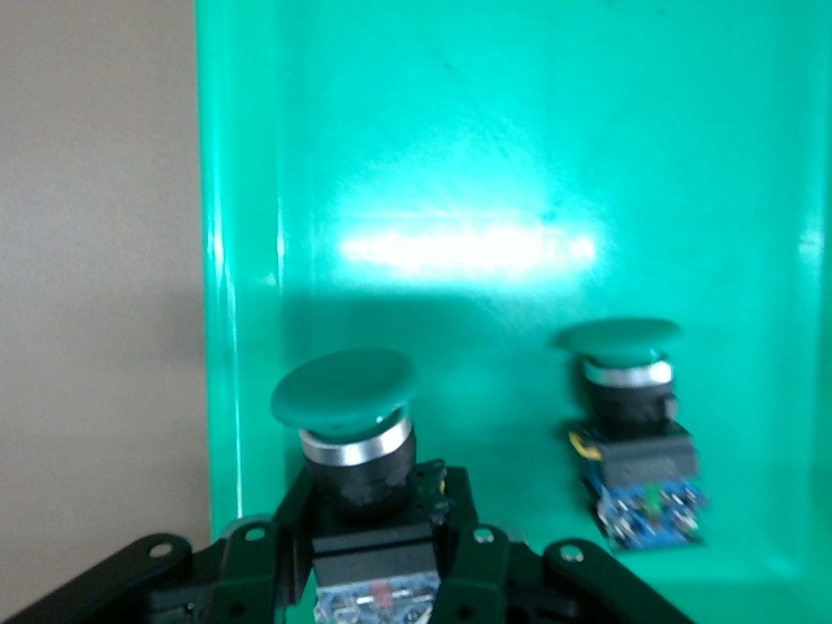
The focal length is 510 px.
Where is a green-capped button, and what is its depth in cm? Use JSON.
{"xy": [342, 397], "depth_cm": 12.1}
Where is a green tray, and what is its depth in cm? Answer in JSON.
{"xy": [446, 182], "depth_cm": 19.7}
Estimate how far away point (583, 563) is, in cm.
10.4
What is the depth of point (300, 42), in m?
0.194
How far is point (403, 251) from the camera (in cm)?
19.9
